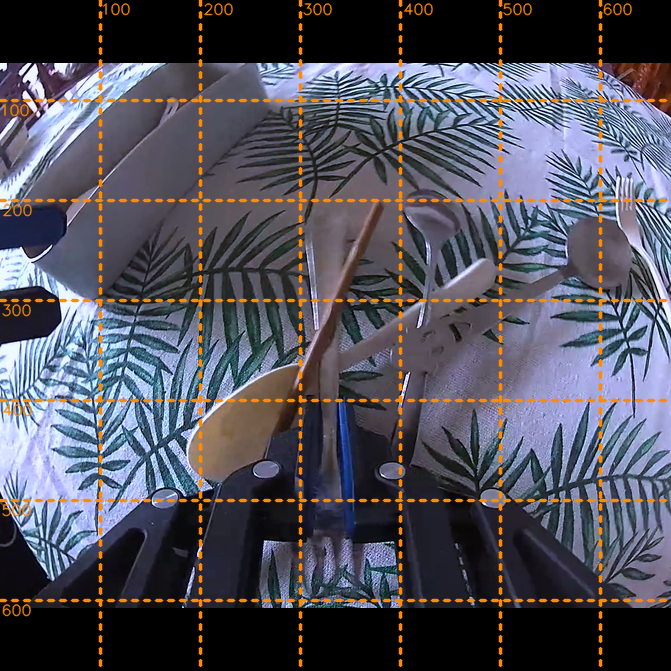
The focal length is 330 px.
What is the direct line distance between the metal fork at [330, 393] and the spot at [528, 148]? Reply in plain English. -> Going straight from the metal fork at [330, 393] to the spot at [528, 148] covers 213 millimeters.
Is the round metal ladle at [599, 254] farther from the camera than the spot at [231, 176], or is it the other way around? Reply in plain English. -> Of the round metal ladle at [599, 254] and the spot at [231, 176], the one sitting further away is the spot at [231, 176].
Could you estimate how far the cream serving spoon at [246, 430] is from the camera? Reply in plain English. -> From where the picture was taken, the cream serving spoon at [246, 430] is about 118 millimeters away.
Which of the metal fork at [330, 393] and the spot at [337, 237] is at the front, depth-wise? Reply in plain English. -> The metal fork at [330, 393] and the spot at [337, 237] differ in depth, and the closer of them is the metal fork at [330, 393].
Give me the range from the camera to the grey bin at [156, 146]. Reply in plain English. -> The grey bin at [156, 146] appears at a camera distance of 142 millimeters.
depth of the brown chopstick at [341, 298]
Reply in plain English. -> Relative to the camera, the brown chopstick at [341, 298] sits at a depth of 136 millimeters.
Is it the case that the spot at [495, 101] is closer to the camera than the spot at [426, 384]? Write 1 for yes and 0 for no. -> 0
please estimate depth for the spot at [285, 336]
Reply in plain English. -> Looking through the camera, the spot at [285, 336] is about 145 millimeters away.
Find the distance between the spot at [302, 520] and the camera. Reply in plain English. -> From the viewpoint of this photo, the spot at [302, 520] is 68 millimeters away.
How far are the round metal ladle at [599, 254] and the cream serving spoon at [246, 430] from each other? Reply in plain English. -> The estimated distance from the cream serving spoon at [246, 430] to the round metal ladle at [599, 254] is 198 millimeters.
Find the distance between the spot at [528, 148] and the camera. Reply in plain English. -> From the viewpoint of this photo, the spot at [528, 148] is 172 millimeters away.
